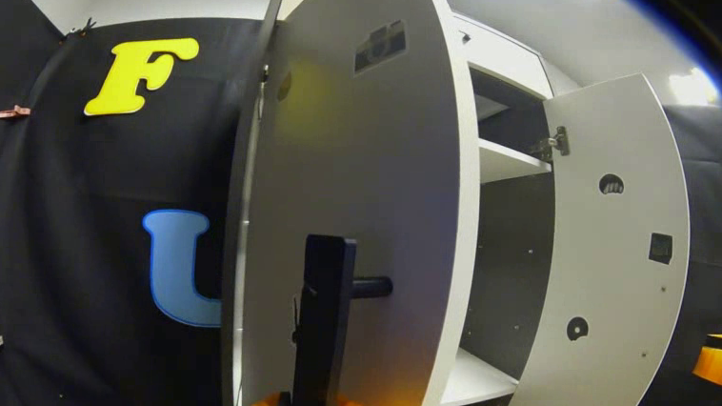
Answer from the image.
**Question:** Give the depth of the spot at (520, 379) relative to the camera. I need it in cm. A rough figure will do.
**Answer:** ~39 centimetres

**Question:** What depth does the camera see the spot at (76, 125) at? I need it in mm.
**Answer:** ~475 millimetres

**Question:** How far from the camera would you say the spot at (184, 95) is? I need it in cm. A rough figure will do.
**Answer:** ~60 centimetres

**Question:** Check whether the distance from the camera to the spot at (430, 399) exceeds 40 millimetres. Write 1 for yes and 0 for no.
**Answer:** 1

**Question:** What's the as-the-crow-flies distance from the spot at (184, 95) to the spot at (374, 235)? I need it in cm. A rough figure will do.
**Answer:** ~69 centimetres

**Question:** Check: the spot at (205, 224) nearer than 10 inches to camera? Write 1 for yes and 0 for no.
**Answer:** 0

